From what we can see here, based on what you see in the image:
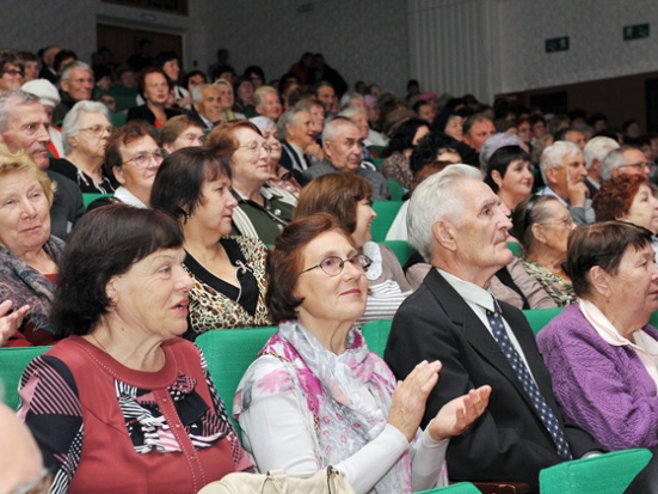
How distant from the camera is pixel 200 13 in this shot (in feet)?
47.1

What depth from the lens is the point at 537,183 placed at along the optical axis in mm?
6627

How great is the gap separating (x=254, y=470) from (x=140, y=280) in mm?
465

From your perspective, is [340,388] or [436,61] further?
[436,61]

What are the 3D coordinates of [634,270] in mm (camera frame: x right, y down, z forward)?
(863, 67, 2770)

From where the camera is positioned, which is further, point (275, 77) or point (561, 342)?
point (275, 77)

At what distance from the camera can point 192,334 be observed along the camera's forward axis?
260 cm

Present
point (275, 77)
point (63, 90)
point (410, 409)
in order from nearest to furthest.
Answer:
point (410, 409), point (63, 90), point (275, 77)

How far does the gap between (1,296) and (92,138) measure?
6.95ft

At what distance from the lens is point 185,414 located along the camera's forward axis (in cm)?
188

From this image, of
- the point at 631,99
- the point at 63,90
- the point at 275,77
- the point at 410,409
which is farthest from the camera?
the point at 275,77

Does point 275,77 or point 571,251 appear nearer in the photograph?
point 571,251

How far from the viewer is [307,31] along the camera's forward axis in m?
13.9

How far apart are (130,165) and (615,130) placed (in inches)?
236

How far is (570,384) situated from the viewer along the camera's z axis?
8.51ft

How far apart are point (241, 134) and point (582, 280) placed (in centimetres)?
168

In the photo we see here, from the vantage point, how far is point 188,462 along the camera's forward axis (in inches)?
71.2

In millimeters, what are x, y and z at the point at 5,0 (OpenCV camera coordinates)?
(-3881, -2950, 11806)

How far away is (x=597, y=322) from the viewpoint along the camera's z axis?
8.86 feet

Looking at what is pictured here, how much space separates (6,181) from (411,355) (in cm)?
119

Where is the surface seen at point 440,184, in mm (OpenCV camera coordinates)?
(300, -168, 2657)

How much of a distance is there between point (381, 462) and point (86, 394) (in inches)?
24.0

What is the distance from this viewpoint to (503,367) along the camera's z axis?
2397 mm
